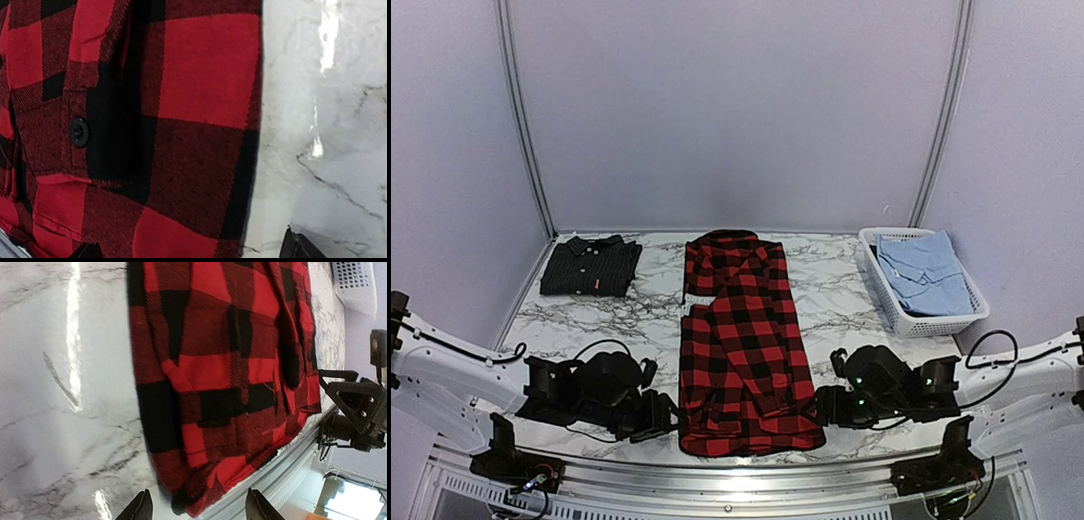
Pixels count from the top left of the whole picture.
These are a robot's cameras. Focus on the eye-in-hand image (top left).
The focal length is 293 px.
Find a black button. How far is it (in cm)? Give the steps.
Location: (79, 132)
Opposite edges: (79, 118), (79, 147)
Size in pixels = 147 − 118 = 29 px
Real size ≈ 1.2 cm
Distance = focal length × real size ÷ size in pixels = 293 × 1.2 ÷ 29 = 12.1 cm
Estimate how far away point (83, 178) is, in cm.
11.6
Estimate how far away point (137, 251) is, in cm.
12.0
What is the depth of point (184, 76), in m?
0.109
